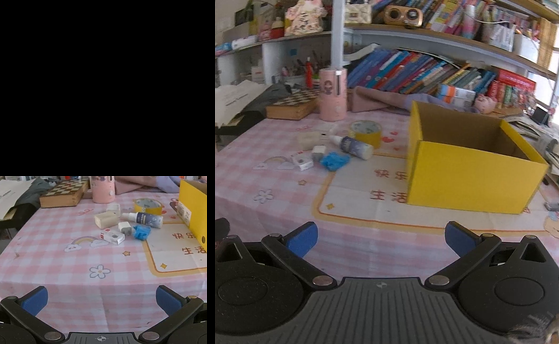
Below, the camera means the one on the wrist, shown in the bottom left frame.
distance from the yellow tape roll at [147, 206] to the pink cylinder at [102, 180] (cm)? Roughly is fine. 19 cm
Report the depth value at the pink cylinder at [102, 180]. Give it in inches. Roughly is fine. 21 in
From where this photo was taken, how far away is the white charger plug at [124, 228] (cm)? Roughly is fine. 40 cm
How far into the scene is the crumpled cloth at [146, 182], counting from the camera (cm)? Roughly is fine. 65 cm
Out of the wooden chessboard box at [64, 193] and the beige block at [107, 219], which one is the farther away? The wooden chessboard box
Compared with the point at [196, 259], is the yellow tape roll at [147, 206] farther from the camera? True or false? True
